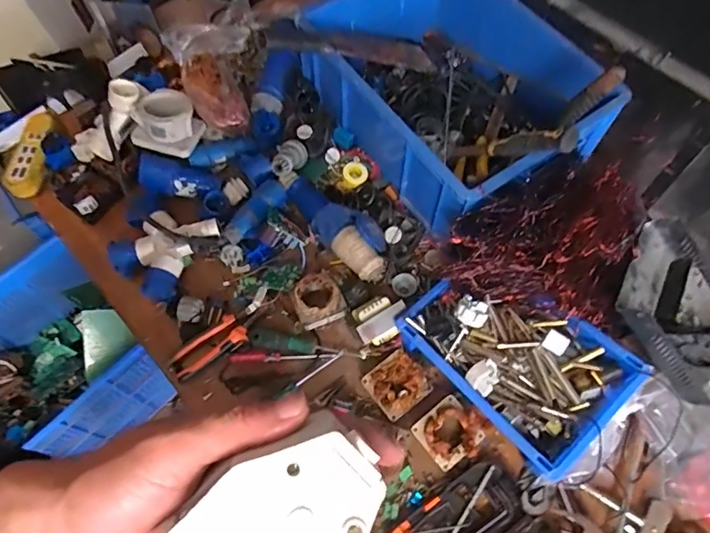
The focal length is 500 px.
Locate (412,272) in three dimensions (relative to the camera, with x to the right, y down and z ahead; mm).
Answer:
(103, 13, 885)

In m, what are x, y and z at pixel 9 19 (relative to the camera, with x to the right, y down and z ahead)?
(-0.854, -0.607, 1.273)

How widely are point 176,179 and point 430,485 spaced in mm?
675

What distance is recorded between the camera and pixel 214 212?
0.916 meters

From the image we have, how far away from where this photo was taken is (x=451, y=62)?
1.013 metres

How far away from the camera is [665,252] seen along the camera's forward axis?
77.5cm

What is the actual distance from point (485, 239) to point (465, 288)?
8.6cm

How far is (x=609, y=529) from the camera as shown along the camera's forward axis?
67.9cm

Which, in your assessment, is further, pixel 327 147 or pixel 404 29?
pixel 404 29

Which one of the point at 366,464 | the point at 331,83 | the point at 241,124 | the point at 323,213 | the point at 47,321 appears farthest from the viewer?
the point at 47,321

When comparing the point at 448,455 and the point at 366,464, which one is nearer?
the point at 366,464

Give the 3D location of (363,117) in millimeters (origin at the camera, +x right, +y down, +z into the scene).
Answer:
(16, -272, 931)

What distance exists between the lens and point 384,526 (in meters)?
0.697

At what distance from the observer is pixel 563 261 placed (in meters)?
0.679

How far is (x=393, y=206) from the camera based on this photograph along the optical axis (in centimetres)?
91.4

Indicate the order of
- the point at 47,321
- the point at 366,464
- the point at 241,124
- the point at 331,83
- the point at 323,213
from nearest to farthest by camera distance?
the point at 366,464 → the point at 323,213 → the point at 241,124 → the point at 331,83 → the point at 47,321

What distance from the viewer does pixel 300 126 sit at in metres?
0.959

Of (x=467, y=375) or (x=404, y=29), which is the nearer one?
(x=467, y=375)

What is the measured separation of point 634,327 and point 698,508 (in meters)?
0.287

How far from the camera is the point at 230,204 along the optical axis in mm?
910

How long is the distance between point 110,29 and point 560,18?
125.4 centimetres

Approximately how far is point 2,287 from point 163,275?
0.749 meters

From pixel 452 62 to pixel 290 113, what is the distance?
0.342 m
